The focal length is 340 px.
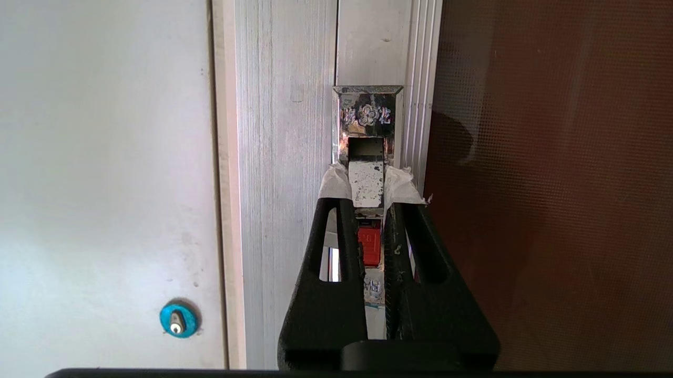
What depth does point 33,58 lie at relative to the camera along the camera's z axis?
339mm

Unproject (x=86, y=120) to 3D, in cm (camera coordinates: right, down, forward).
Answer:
(-25.8, -7.3, 34.9)

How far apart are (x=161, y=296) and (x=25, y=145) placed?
0.713ft

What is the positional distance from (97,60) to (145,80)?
52mm

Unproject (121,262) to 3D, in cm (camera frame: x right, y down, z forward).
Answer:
(-24.4, 8.2, 38.4)

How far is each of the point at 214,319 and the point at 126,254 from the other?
0.123m

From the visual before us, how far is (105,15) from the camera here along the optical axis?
1.051ft

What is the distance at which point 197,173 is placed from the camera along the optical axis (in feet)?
1.152

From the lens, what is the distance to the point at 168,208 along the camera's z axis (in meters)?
0.364

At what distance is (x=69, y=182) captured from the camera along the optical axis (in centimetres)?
36.8

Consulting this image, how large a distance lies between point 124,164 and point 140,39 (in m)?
0.127

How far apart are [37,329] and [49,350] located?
31 millimetres

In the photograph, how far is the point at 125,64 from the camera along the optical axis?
1.085ft

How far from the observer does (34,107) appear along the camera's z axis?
351 millimetres

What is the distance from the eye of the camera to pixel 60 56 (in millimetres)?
335

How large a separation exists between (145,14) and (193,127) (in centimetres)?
11.1

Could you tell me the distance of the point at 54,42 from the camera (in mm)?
332

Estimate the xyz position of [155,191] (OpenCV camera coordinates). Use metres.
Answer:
(-0.193, 0.001, 0.361)
